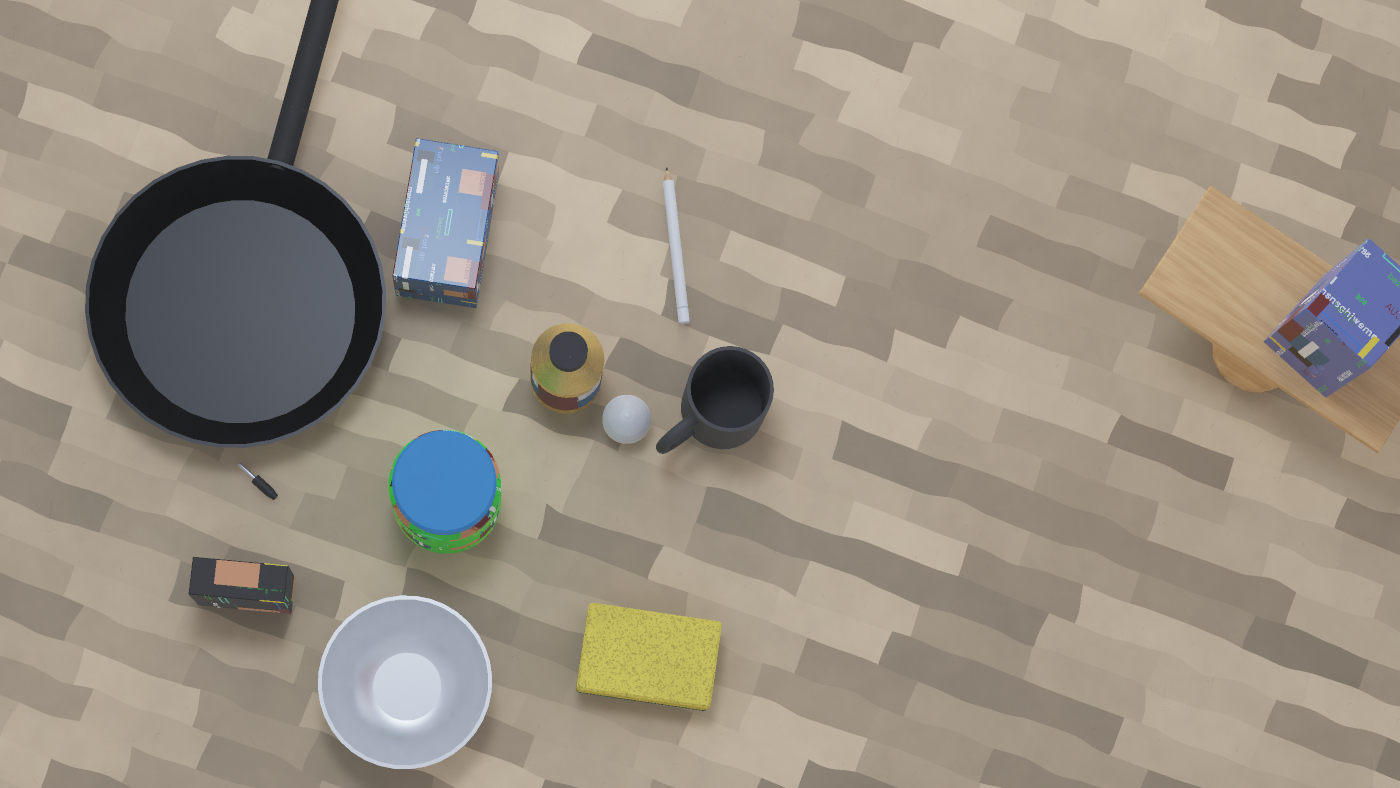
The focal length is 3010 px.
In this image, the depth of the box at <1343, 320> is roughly 2.24 metres.
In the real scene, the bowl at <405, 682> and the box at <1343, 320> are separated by 0.79 metres, point to point.
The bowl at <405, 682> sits 2.41 metres from the camera.
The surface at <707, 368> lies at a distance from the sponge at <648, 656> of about 0.24 metres.
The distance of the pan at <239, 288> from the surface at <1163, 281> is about 0.75 metres.
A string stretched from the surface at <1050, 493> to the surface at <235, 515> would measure 0.66 metres.
